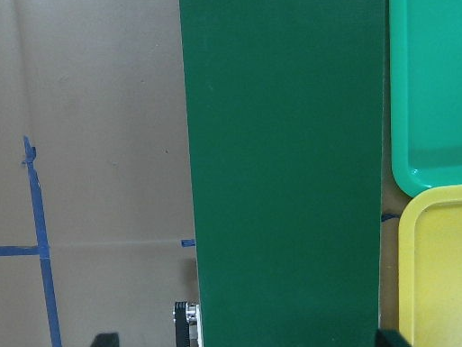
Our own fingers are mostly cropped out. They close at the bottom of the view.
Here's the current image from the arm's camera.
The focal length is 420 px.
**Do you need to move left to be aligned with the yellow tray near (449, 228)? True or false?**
false

